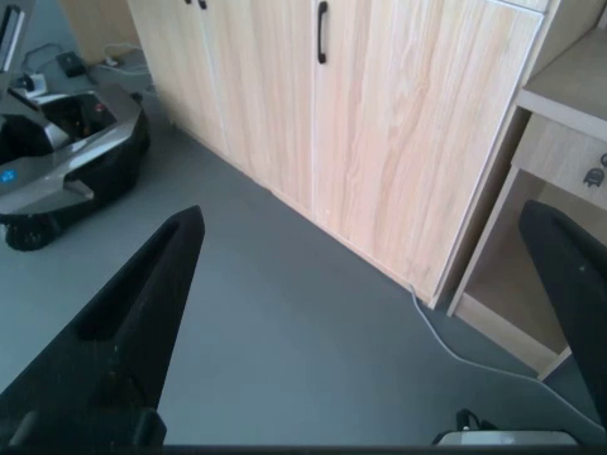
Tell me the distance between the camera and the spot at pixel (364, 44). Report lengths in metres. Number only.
0.734

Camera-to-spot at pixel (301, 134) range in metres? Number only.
0.985

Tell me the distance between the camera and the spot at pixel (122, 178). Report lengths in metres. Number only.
1.219

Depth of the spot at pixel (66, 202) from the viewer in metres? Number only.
1.104

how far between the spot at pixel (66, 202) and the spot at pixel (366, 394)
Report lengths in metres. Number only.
0.897

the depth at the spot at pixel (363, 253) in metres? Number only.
1.075

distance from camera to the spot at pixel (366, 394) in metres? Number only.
0.911

